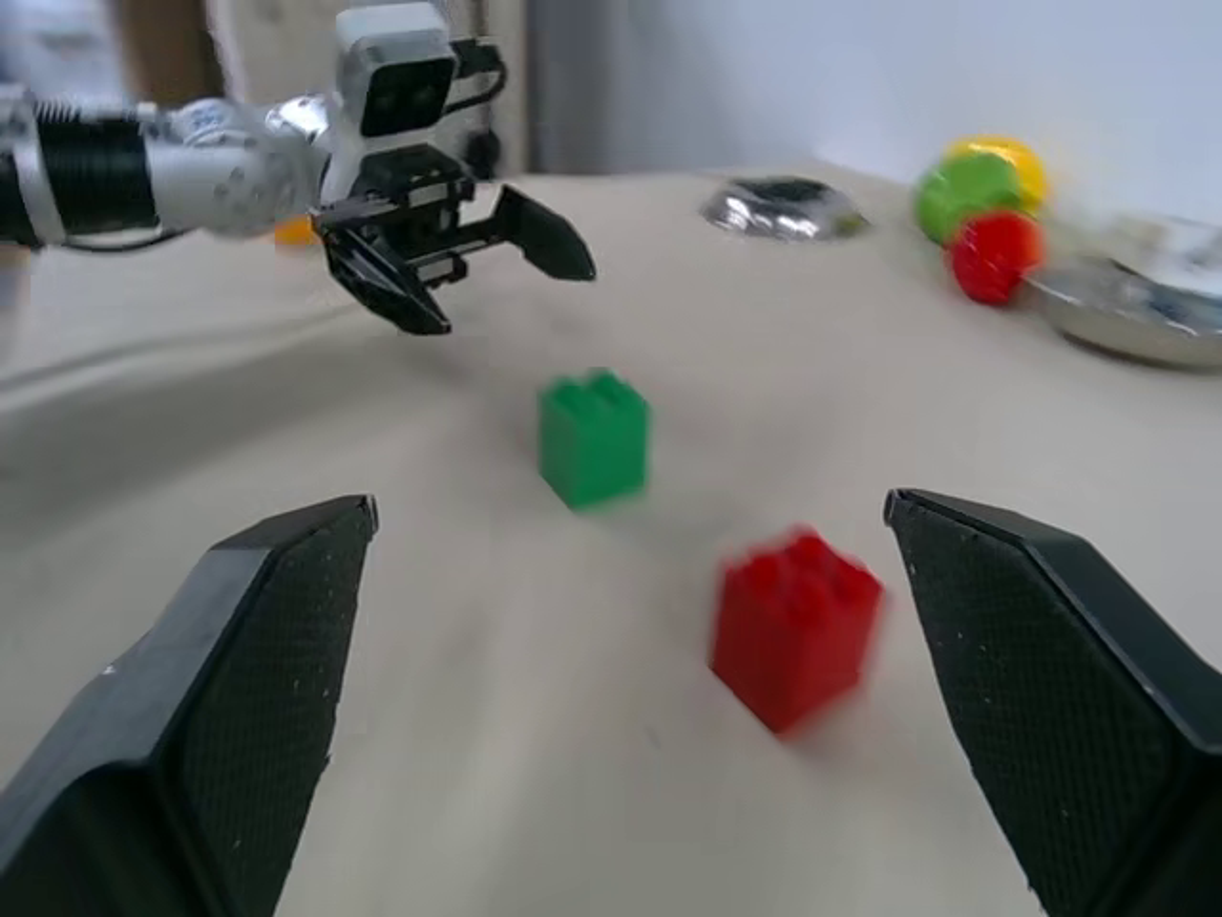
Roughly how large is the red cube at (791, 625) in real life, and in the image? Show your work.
True size ≈ 4.6 cm
Endpoints: (731, 686), (854, 563)
Apparent size = √((854 - 731)² + (686 - 563)²) = 174 px
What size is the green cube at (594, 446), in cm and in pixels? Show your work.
True size ≈ 5.1 cm
Endpoints: (594, 371), (594, 505)
Apparent size = 505 - 371 = 134 px
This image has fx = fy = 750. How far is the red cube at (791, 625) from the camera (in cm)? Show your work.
Depth = focal length · true size / apparent size = 750 · 4.6 / 174 = 19.8 cm
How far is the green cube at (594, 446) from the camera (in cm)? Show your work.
Depth = focal length · true size / apparent size = 750 · 5.1 / 134 = 28.5 cm
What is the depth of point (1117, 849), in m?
0.06
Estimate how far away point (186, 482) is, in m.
0.29
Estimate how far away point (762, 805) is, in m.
0.17
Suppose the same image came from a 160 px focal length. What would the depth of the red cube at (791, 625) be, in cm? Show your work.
Depth = focal length · true size / apparent size = 160 · 4.6 / 174 = 4.2 cm
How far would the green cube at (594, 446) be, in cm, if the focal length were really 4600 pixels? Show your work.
Depth = focal length · true size / apparent size = 4600 · 5.1 / 134 = 175.1 cm
